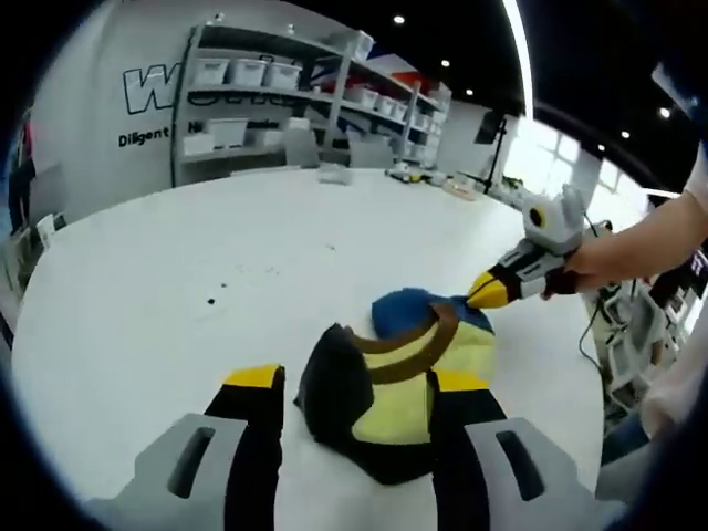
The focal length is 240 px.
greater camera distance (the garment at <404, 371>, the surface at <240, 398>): garment at <404, 371>
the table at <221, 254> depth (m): 0.336
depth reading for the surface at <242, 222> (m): 0.440
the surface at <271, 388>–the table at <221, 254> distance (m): 0.323
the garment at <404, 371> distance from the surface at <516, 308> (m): 0.322
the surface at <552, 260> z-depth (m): 0.207
